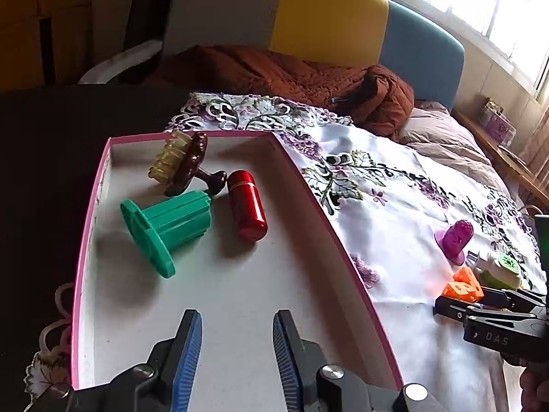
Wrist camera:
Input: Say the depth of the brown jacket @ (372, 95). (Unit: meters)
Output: 0.603 m.
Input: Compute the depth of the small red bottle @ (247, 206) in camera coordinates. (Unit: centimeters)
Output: 23.2 cm.
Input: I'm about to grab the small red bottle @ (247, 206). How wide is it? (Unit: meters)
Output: 0.025 m.
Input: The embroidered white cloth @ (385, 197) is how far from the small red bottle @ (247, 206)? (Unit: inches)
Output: 7.9 in.
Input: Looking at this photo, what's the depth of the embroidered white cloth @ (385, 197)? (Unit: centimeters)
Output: 31.9 cm.
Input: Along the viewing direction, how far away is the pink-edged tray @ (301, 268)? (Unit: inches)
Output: 8.8 in.
